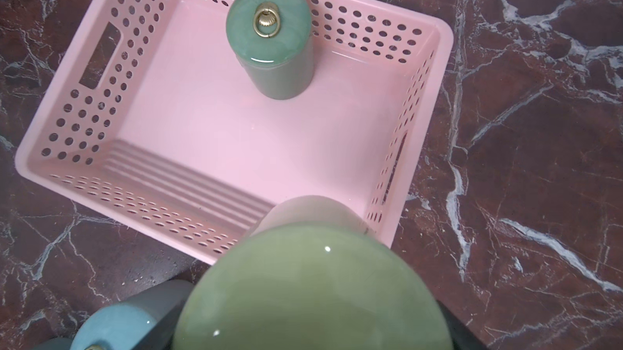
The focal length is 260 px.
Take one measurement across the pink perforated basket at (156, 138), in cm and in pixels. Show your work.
True size ≈ 34.2 cm
Opposite edges: (61, 62), (415, 168)
Apparent size = √((415 − 61)² + (168 − 62)²) = 370 px
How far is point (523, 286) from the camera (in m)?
0.272
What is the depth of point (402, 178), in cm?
21.5
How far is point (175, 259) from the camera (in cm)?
30.1
